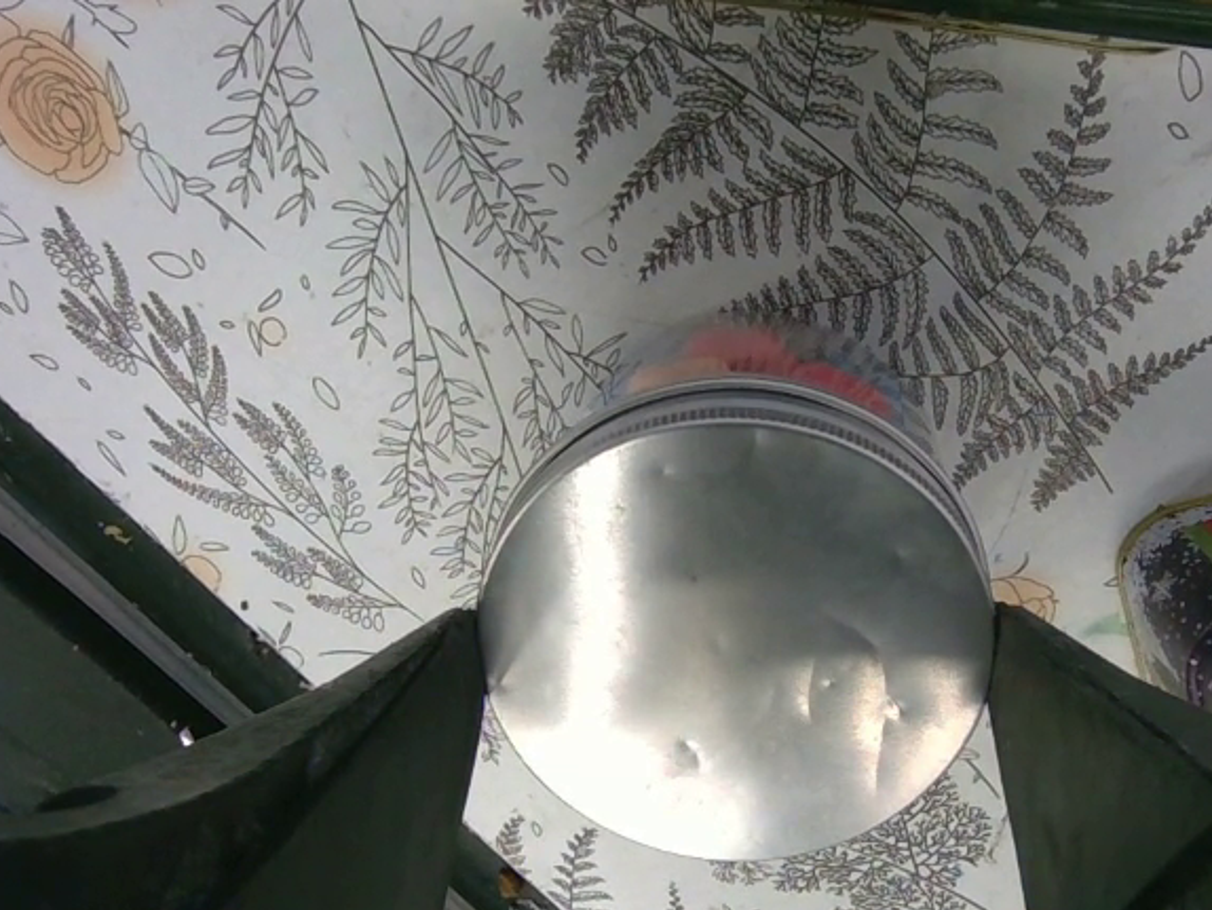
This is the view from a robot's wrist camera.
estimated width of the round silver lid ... 7.7 centimeters.
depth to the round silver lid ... 13.3 centimeters.
